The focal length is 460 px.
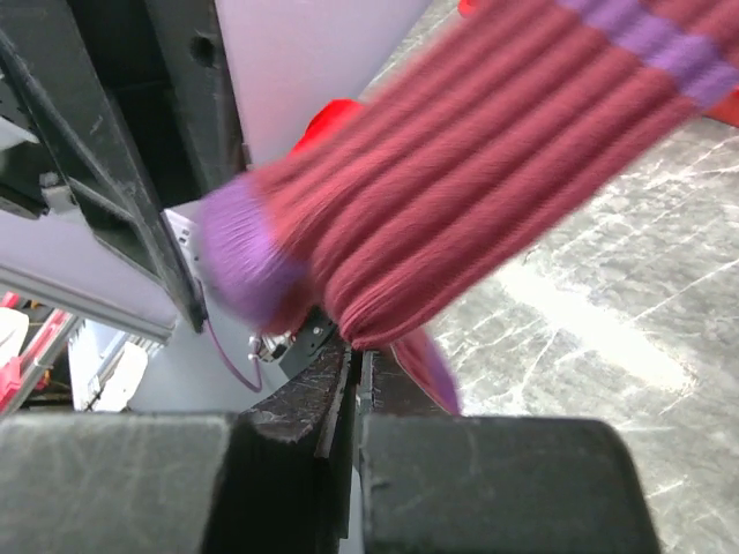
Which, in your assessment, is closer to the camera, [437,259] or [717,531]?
[437,259]

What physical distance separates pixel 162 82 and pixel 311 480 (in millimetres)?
138

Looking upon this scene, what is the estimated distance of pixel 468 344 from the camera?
1.642 ft

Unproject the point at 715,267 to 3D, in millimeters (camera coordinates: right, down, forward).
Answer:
(294, -7, 391)

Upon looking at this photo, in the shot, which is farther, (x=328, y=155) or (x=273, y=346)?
(x=273, y=346)

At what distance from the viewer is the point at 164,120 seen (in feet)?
0.49

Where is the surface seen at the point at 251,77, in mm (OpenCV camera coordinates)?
(-222, -345, 791)

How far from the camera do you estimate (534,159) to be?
0.346 ft

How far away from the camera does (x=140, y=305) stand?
0.86 m

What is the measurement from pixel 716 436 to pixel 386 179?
1.233 feet

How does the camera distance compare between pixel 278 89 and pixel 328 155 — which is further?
pixel 278 89

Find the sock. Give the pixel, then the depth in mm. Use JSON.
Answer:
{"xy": [462, 196], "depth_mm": 107}

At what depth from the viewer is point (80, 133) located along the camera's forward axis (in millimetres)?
129

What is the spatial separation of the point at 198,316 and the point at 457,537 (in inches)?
4.82

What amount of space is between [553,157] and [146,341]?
3.250 feet

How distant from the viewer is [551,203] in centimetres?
10.6

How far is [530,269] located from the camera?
19.47 inches

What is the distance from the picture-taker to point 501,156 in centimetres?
10.6
